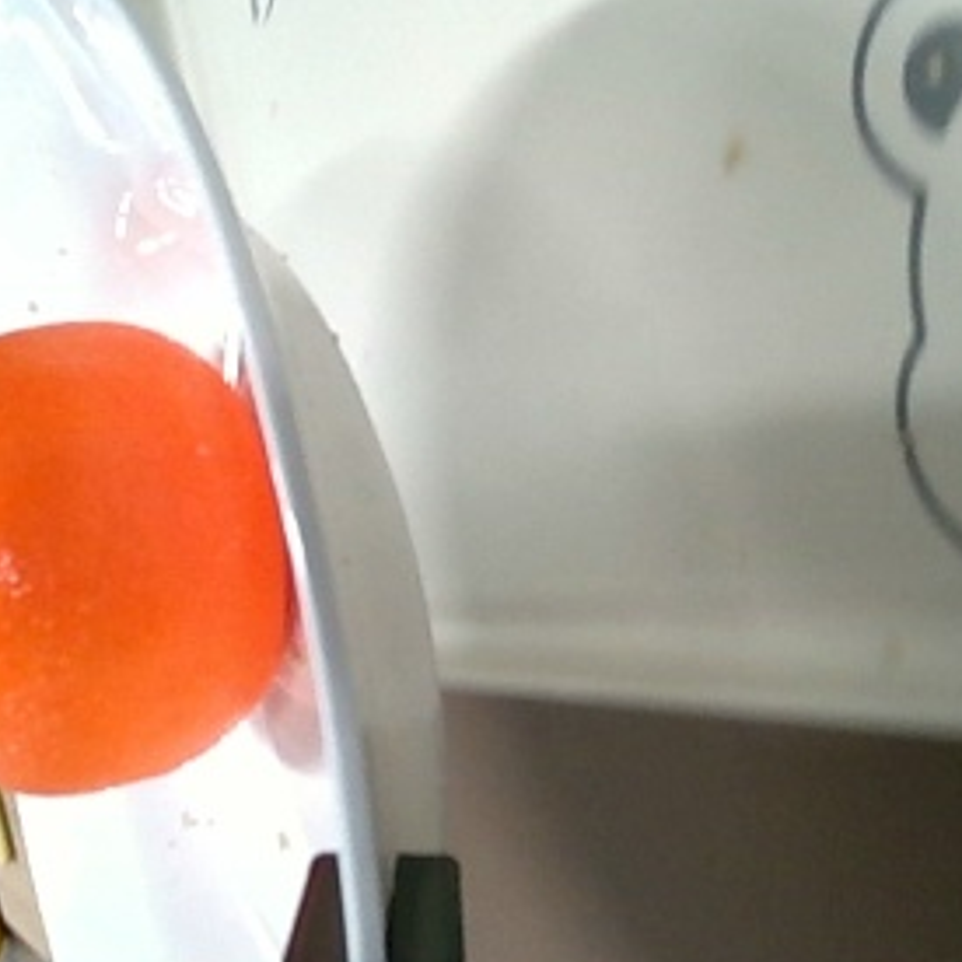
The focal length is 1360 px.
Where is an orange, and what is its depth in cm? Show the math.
Location: (82, 561)
Endpoints: (33, 331), (127, 783)
Span in pixels = √((127 − 33)² + (783 − 331)²) = 462 px
True span ≈ 6.7 cm
Depth = focal length × true span ÷ span in pixels = 1360 × 6.7 ÷ 462 = 19.7 cm
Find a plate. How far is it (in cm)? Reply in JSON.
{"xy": [99, 211], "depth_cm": 23.1}
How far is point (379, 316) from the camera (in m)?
0.340
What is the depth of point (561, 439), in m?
0.287
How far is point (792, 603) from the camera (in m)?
0.240
